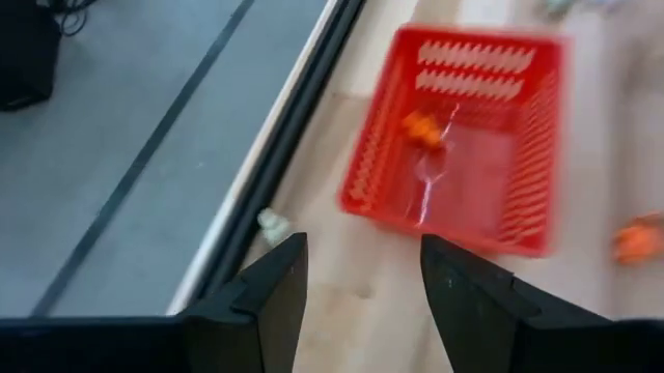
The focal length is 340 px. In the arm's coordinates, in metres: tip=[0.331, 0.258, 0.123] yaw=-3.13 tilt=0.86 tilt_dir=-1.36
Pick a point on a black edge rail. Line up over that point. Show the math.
Black edge rail: pixel (241, 229)
Where the gripper would land: (395, 307)
Offset right in the picture ≈ -0.104 m
Offset up in the picture ≈ 0.055 m
Picture right, in the arm's axes = (cos(yaw), sin(yaw)) = (cos(-3.13), sin(-3.13)) = (-1.000, -0.012)
Picture up, in the arm's axes = (-sin(yaw), cos(yaw)) = (0.012, -1.000)
Move = offset right * picture right + offset up * picture up = -0.104 * (-1.000, -0.012) + 0.055 * (0.012, -1.000) = (0.105, -0.054) m
New position = tip + move = (0.331, 0.258) + (0.105, -0.054) = (0.436, 0.204) m
Length of the move = sqrt(0.105^2 + (-0.054)^2) = 0.118 m
Lined up already (within 0.02 m)? 0.118 >= 0.02, so no
